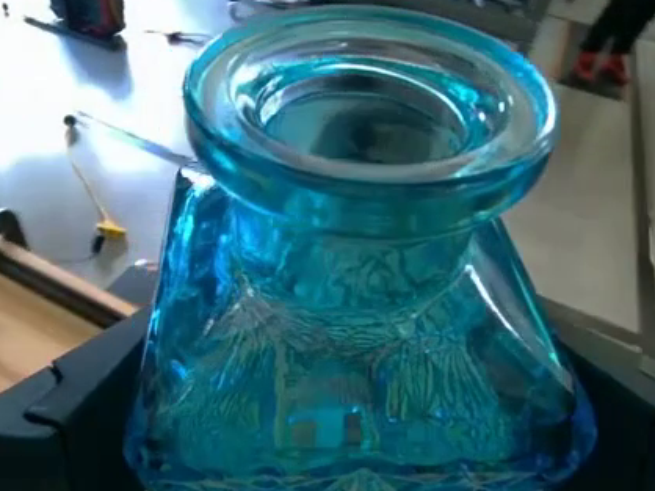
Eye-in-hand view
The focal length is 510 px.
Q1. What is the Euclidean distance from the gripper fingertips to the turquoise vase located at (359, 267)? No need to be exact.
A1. 4 cm

